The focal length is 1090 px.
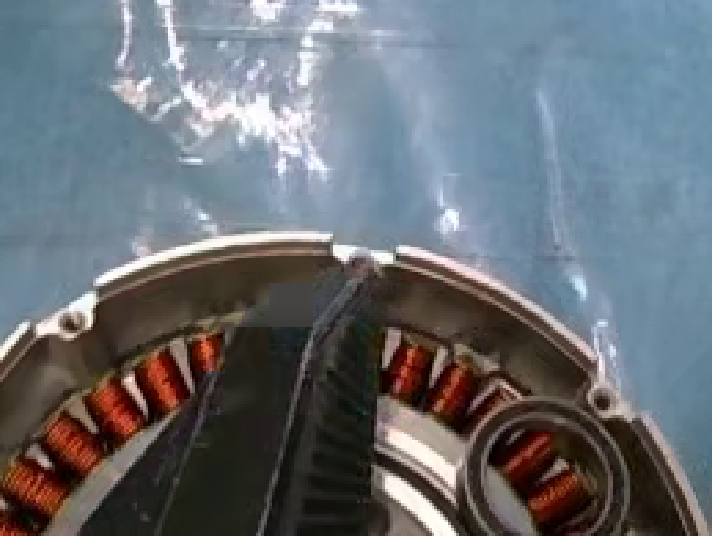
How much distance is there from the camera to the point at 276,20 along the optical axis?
18.6 cm

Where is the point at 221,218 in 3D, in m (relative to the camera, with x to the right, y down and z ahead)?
(-0.020, -0.008, 0.169)

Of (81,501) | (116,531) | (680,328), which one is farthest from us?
(680,328)

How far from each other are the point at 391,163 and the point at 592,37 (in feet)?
0.15

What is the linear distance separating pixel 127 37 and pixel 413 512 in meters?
0.10

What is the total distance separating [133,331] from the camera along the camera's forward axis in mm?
131

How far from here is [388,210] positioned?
6.73 inches

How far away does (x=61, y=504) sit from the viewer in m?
0.12

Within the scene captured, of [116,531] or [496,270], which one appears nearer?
[116,531]

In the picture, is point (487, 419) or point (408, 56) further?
point (408, 56)

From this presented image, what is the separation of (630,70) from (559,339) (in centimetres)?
7.8

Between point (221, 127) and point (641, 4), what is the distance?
0.08m

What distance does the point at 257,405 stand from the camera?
7.8 cm

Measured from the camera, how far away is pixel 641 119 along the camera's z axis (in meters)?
0.18

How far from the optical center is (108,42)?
7.13 inches

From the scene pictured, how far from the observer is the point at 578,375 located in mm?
129

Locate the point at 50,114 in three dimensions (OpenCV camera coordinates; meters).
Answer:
(-0.047, -0.024, 0.175)
